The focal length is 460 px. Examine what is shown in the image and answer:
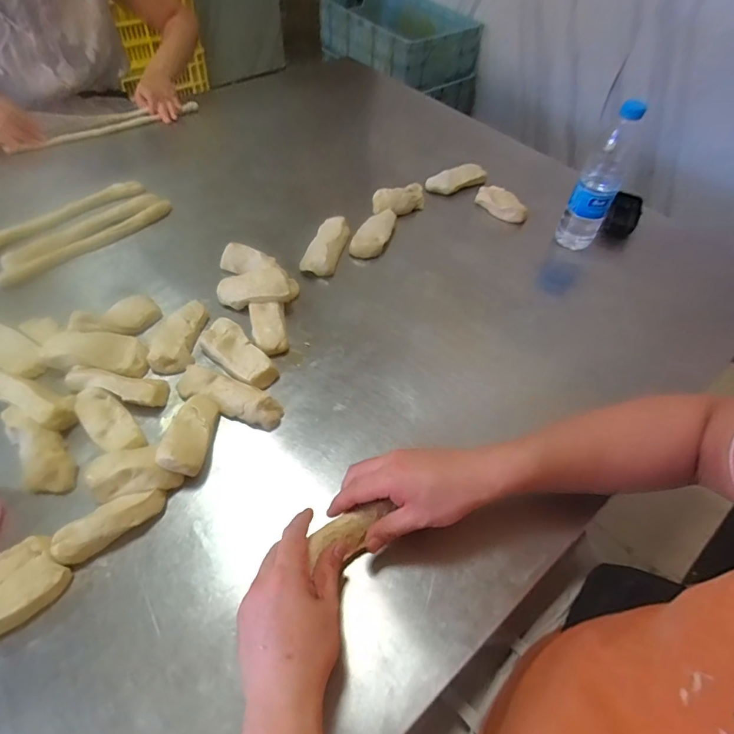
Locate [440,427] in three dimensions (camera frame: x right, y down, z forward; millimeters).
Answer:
(91, 75, 571)

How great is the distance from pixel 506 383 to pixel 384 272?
262mm

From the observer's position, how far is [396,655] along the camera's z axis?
0.427 m

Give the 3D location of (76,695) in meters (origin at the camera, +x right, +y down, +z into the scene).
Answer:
(-0.252, 0.285, 0.401)

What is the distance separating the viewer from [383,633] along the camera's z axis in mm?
437

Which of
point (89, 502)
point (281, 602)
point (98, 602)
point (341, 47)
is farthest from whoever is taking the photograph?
point (341, 47)

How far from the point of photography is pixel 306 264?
72.5 centimetres

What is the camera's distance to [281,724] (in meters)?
0.324

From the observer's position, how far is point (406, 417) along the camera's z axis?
58.2 cm

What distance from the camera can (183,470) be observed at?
0.494 meters

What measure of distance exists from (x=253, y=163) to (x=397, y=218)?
12.38 inches

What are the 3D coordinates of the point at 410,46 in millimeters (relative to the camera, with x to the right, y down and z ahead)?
(119, -885, 1273)

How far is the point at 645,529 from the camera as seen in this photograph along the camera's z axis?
3.611 feet

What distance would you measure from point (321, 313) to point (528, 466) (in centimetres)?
37.5

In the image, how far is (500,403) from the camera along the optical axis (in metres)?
0.601

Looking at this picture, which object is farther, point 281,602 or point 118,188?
point 118,188

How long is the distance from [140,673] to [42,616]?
111 mm

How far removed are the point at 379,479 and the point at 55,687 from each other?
1.100 ft

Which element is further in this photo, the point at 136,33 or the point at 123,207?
the point at 136,33

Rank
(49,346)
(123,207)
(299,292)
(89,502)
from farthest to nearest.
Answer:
(123,207), (299,292), (49,346), (89,502)

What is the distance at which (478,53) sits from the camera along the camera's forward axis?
56.68 inches

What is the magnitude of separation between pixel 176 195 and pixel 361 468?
639mm

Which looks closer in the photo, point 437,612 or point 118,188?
point 437,612
